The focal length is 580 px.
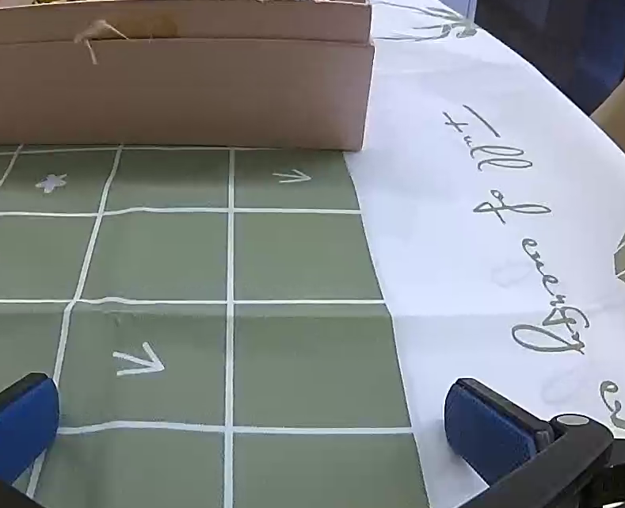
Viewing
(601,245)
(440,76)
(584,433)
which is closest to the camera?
(584,433)

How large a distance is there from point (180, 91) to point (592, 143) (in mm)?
193

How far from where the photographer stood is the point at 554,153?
257 mm

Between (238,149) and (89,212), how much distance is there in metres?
0.070

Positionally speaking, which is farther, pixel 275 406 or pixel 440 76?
pixel 440 76

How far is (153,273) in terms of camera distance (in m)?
0.182

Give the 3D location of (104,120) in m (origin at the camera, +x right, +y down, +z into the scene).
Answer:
(-0.089, -0.058, 0.241)

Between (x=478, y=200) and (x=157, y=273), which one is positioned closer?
(x=157, y=273)

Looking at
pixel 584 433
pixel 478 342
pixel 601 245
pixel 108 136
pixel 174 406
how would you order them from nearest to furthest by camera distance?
1. pixel 584 433
2. pixel 174 406
3. pixel 478 342
4. pixel 601 245
5. pixel 108 136

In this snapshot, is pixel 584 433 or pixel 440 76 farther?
pixel 440 76

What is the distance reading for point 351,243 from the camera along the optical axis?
7.89 inches

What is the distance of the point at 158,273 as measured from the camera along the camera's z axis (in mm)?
182

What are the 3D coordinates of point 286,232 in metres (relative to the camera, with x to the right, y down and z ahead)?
(-0.009, -0.007, 0.202)

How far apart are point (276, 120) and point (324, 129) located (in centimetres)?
2.1

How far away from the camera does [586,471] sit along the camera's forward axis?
7.3 centimetres

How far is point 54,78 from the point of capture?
8.92 inches

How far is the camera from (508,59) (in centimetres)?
34.5

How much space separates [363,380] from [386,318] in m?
0.025

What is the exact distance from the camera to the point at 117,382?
147 millimetres

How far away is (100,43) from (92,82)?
0.018m

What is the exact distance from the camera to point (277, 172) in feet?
0.762

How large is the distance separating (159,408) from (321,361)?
0.147 feet

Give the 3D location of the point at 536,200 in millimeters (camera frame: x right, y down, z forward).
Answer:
(91, -21, 228)
